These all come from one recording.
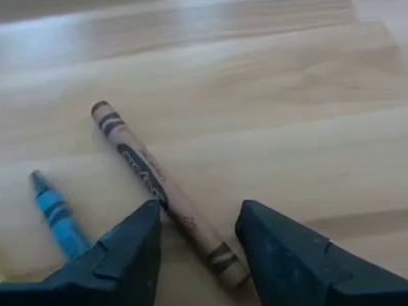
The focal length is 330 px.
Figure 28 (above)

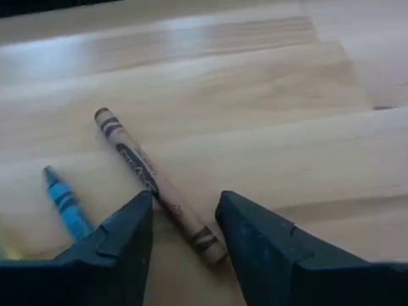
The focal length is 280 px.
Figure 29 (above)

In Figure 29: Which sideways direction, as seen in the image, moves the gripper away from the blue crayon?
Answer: Right.
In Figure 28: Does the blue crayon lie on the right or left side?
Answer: Left.
